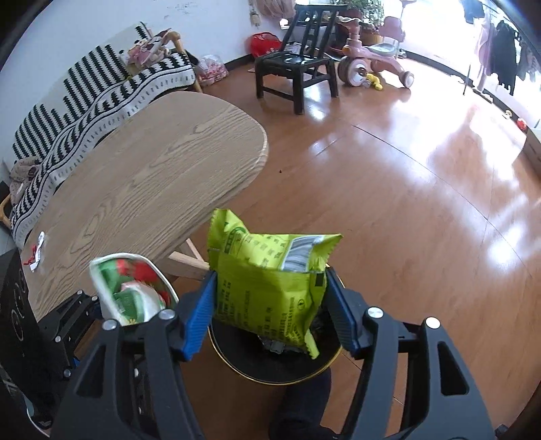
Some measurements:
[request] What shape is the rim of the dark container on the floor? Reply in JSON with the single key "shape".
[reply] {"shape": "round"}
[request] The spot at pixel (x=223, y=162) and the green snack bag at (x=266, y=284): which of them is farther from the lens?
[reply] The spot at pixel (x=223, y=162)
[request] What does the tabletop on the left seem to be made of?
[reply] Wood, or a wood-look material
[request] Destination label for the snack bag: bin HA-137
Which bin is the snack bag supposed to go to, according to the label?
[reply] Bin HA-137
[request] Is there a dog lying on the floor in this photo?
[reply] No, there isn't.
